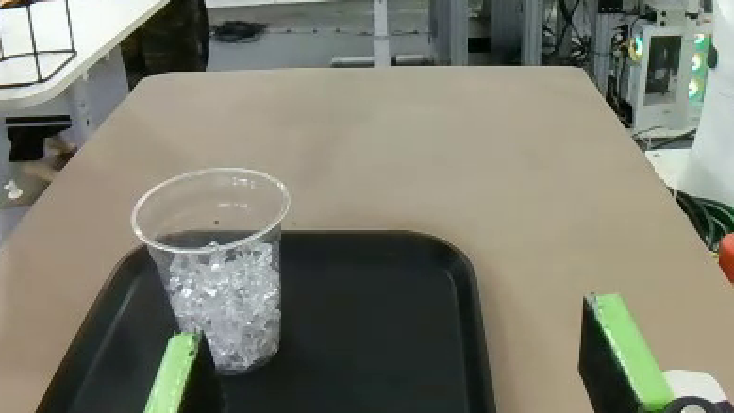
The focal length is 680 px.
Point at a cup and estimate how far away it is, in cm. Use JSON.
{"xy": [214, 264], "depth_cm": 35.7}
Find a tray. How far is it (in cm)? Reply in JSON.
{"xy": [351, 402], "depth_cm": 37.7}
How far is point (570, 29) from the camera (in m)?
2.396
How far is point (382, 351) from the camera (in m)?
0.416
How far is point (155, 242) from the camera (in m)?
0.353
